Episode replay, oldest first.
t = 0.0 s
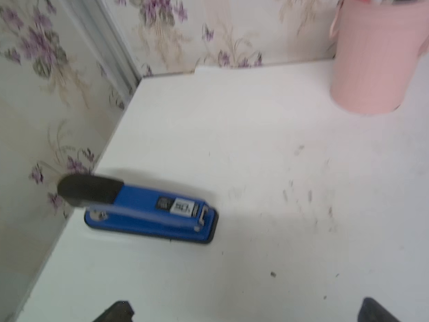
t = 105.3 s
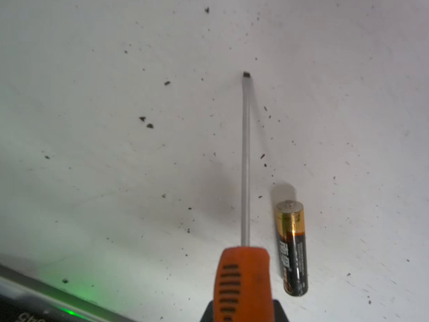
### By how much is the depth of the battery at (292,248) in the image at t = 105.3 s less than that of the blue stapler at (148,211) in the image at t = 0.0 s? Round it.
9 centimetres

